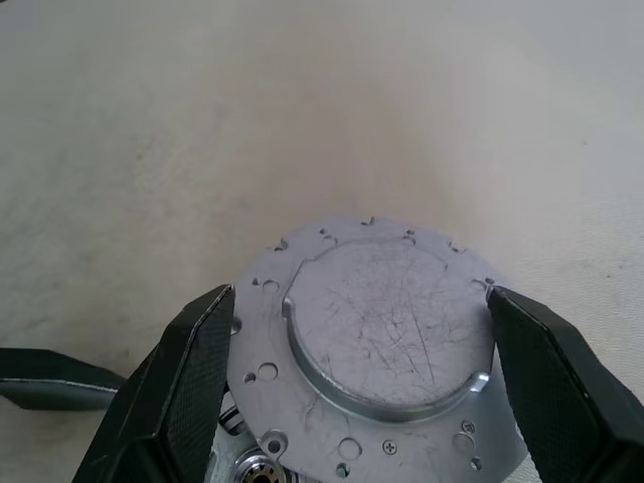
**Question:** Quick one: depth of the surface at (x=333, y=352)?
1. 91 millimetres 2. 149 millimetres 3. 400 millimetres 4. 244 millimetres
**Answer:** 1.

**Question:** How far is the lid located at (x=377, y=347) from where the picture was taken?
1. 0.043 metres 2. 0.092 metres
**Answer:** 2.

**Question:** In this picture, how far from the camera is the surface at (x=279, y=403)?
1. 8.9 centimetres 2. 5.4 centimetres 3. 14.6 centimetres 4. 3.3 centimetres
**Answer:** 1.

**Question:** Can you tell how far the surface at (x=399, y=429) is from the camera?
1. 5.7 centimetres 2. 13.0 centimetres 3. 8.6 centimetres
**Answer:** 3.

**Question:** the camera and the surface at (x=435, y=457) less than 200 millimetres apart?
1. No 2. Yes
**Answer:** 2.

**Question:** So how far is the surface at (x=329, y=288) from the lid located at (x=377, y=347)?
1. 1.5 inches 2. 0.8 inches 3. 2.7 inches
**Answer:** 2.

